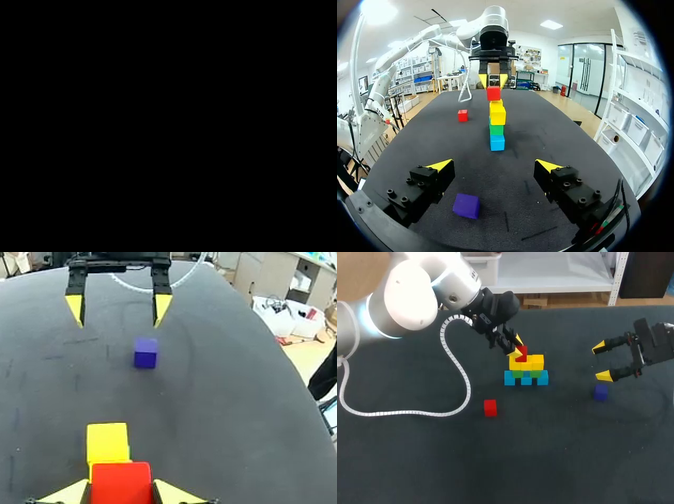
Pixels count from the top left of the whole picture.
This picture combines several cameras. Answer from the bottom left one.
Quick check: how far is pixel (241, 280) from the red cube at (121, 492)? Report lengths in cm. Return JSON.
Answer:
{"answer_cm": 220.8}
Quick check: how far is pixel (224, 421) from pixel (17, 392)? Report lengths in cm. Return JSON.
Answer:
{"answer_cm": 29.0}
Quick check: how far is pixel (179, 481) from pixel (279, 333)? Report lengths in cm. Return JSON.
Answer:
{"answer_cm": 193.6}
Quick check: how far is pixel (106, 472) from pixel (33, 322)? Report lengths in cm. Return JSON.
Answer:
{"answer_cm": 38.8}
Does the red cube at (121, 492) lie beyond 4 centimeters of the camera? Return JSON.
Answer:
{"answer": true}
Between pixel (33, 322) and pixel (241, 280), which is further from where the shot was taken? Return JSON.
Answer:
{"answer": "pixel (241, 280)"}
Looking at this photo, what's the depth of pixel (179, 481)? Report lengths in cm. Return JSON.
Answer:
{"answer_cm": 22.9}
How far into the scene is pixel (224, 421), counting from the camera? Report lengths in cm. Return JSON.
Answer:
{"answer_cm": 29.0}
